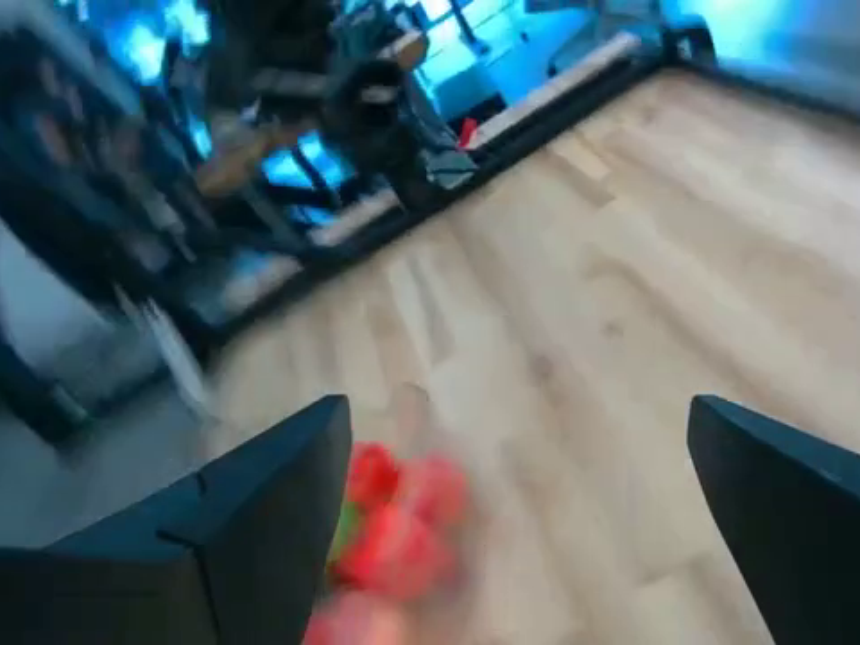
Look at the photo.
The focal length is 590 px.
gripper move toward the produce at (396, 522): 64 mm to the left, 196 mm down and 206 mm forward
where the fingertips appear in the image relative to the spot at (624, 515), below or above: above
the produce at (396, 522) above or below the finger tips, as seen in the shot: below
